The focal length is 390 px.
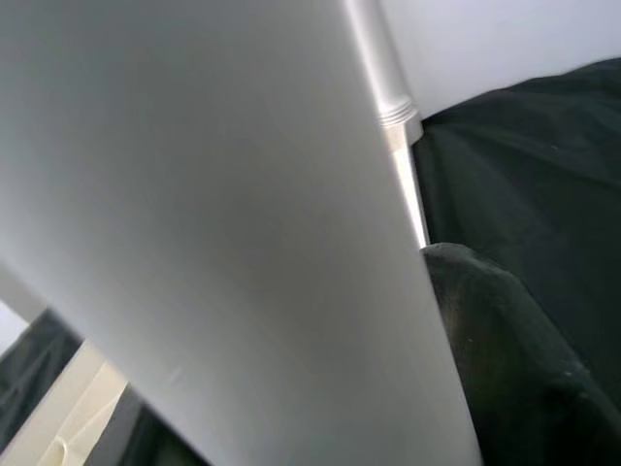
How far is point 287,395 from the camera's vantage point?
61mm

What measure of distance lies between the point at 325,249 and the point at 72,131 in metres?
0.038

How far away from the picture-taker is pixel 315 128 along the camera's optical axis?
0.197ft

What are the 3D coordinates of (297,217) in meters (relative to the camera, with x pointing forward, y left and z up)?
(0.061, 0.002, 0.001)

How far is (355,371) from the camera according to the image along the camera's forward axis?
0.063 meters

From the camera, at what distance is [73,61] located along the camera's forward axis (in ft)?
0.159

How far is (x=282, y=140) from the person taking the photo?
59 millimetres

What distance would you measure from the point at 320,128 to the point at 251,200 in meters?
0.016

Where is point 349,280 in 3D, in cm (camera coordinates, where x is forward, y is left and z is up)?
(6.4, -0.7, -0.9)

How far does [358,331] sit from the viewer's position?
65 millimetres

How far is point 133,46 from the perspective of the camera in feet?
0.164

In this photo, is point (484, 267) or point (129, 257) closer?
point (129, 257)

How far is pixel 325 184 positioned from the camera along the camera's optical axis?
0.062 meters

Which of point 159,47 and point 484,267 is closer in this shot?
point 159,47

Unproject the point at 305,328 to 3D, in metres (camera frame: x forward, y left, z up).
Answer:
(0.061, 0.001, -0.016)

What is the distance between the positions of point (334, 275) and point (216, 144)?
2.7 centimetres

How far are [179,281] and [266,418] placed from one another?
0.026 m

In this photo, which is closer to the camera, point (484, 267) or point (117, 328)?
point (117, 328)

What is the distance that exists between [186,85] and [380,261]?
40 mm

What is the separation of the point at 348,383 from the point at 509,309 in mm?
30

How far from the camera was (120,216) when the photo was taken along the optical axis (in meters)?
0.054
